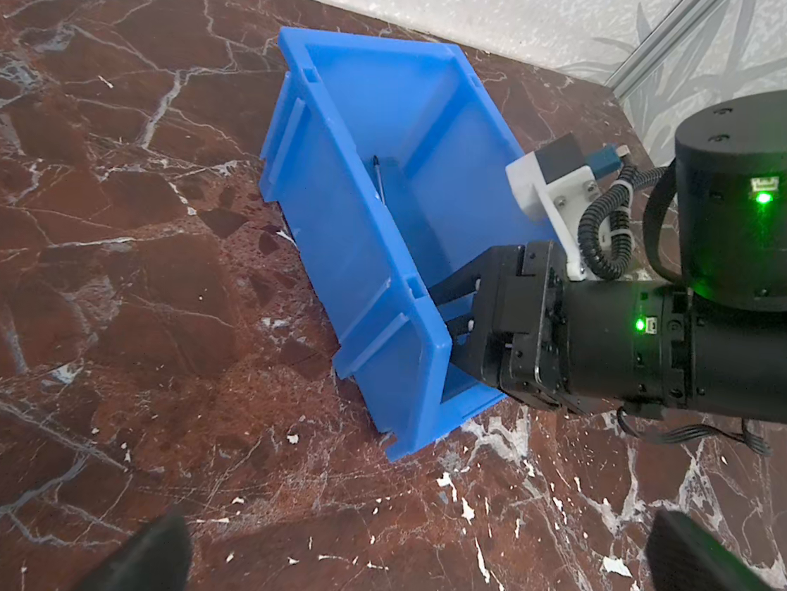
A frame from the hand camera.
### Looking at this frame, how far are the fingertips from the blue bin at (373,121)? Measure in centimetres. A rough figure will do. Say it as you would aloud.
thirty-four centimetres

